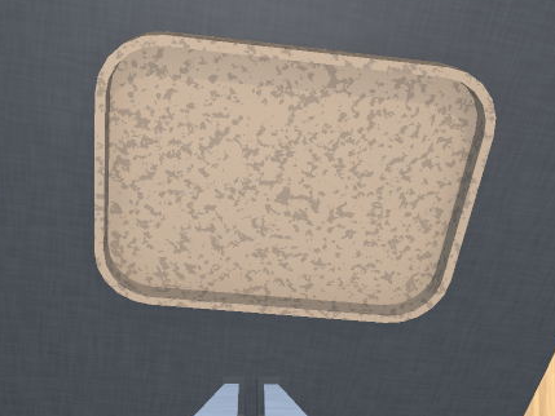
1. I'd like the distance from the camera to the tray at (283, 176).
Roughly 251 millimetres from the viewpoint.
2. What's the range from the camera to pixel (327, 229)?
263 millimetres, roughly.
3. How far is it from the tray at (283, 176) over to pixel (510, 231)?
Approximately 115 millimetres.
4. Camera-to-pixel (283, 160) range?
Pixel (283, 160) sits about 248 millimetres away.
